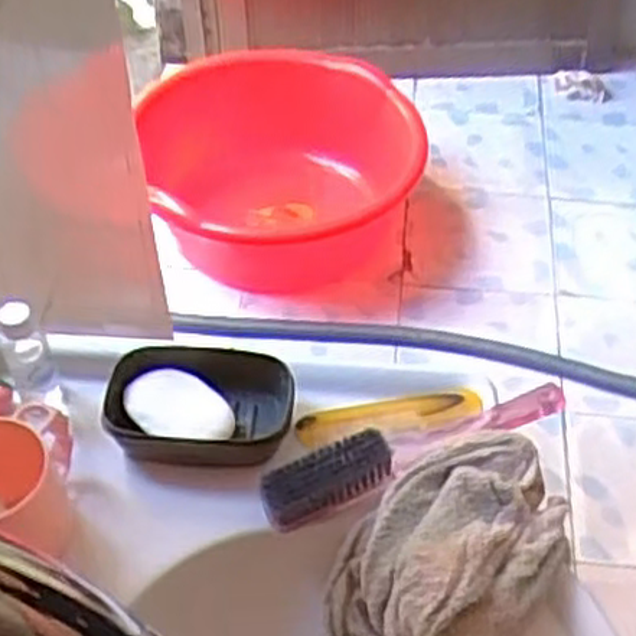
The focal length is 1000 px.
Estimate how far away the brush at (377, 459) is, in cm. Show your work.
Edges: (266, 516), (555, 384)
Physical span across the line of sight ≈ 22.6 cm
Span in the image = √((555 - 266)² + (516 - 384)²) = 318 px
Distance = focal length · physical span / span in the image = 1000 · 22.6 / 318 = 71.1 cm
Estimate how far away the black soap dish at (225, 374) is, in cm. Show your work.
Edges: (103, 400), (293, 415)
Physical span across the line of sight ≈ 13.8 cm
Span in the image = √((293 - 103)² + (415 - 400)²) = 191 px
Distance = focal length · physical span / span in the image = 1000 · 13.8 / 191 = 72.3 cm
